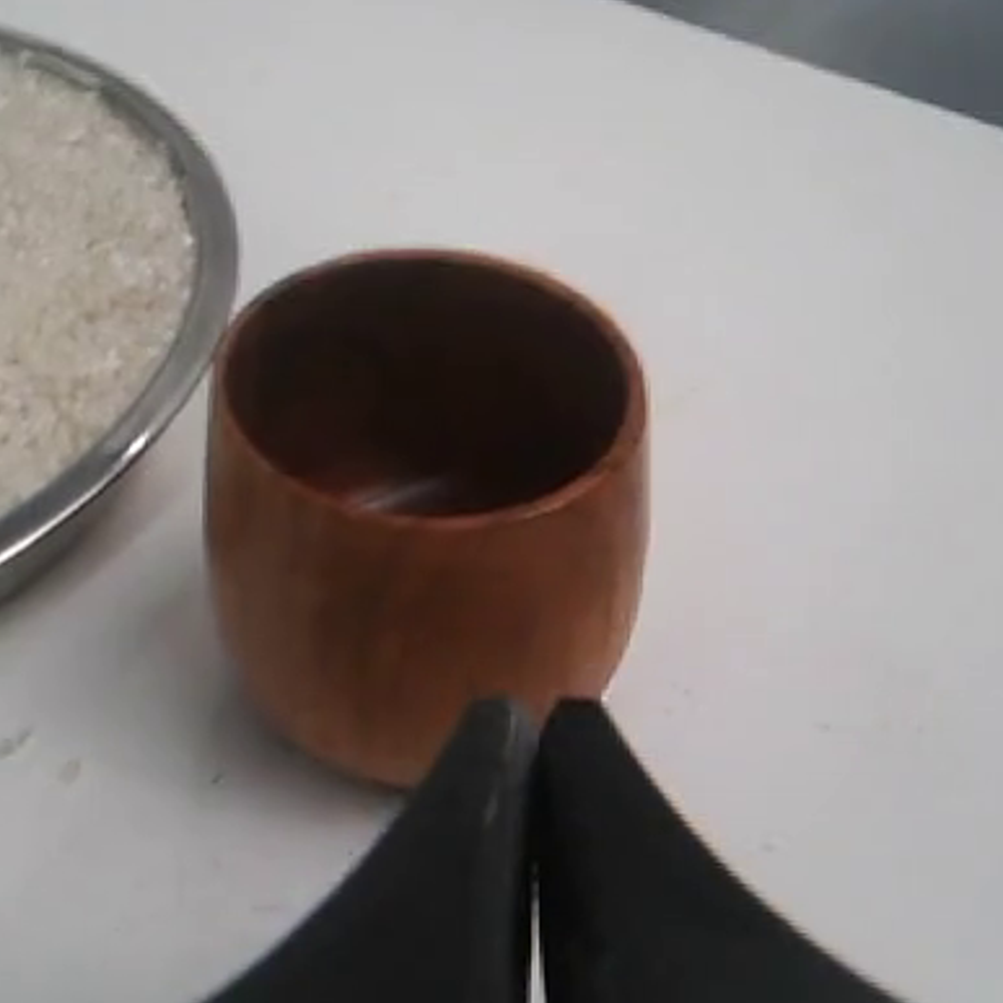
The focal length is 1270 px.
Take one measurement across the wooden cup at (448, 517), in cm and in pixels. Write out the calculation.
Actual size ≈ 6.7 cm
Edges: (206, 517), (646, 517)
Apparent size = 646 - 206 = 440 px
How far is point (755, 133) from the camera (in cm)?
40.7
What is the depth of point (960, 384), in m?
0.329
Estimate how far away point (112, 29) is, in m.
0.414
